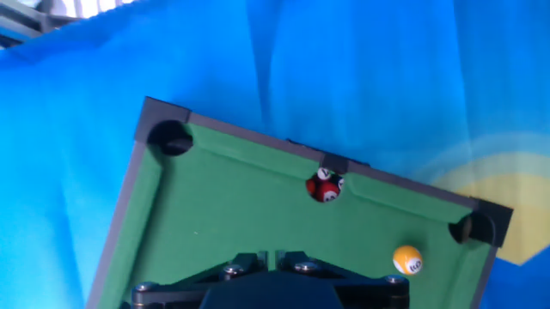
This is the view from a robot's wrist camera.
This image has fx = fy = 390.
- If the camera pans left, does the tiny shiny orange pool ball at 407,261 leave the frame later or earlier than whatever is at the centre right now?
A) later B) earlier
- B)
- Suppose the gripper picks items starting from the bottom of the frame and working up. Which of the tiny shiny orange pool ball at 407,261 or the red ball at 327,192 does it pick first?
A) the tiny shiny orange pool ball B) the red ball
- A)
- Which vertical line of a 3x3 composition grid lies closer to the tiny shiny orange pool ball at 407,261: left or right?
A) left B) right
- B)
